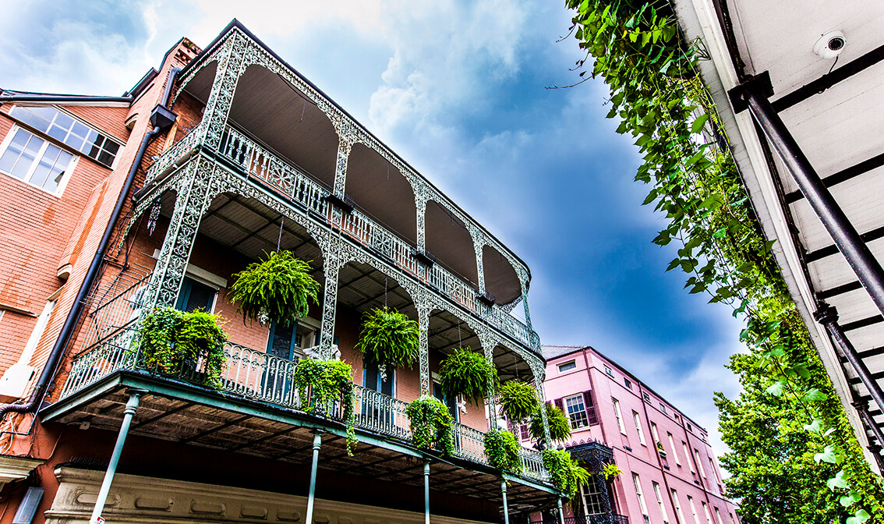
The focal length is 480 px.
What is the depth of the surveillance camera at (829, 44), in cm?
216.8
